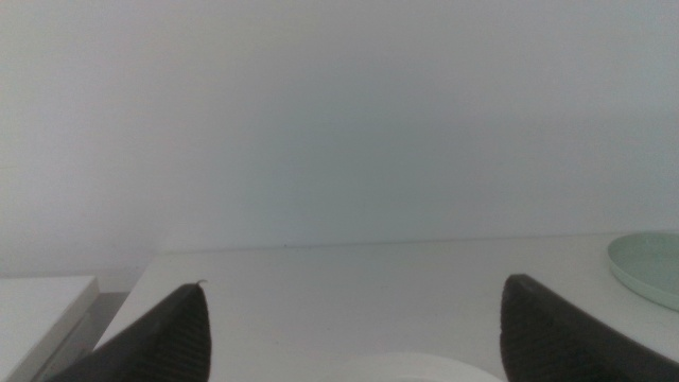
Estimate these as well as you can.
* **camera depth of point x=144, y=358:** 85 mm.
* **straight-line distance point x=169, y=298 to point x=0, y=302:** 571 mm.
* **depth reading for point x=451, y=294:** 541 mm.
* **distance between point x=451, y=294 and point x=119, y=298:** 429 mm.
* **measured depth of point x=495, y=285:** 559 mm.
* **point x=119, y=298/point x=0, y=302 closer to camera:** Point x=0, y=302.
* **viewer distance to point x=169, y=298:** 106 mm.
